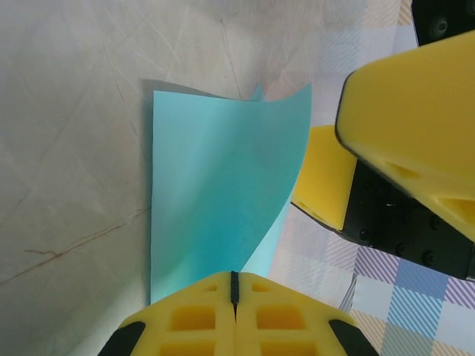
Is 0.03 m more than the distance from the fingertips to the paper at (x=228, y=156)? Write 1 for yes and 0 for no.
0
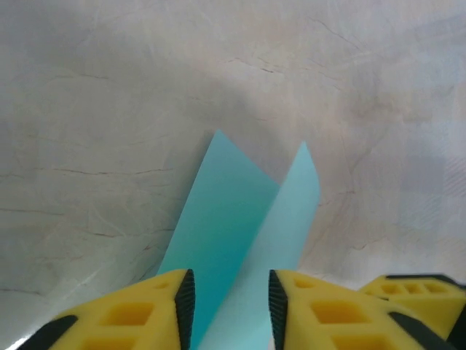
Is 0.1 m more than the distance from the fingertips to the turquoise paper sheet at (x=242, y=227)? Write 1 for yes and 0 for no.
1
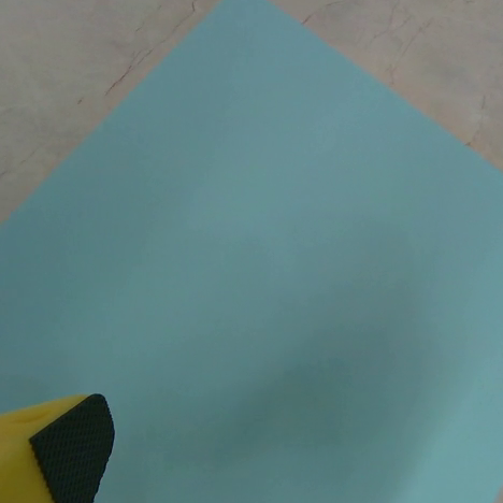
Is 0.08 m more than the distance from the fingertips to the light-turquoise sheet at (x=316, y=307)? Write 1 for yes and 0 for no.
1
